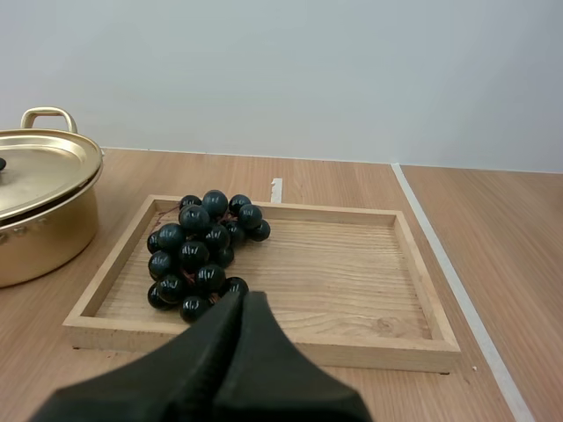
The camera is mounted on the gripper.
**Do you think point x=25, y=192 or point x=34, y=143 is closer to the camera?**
point x=25, y=192

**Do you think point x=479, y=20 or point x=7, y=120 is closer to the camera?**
point x=479, y=20

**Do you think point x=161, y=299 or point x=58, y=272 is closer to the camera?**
point x=161, y=299

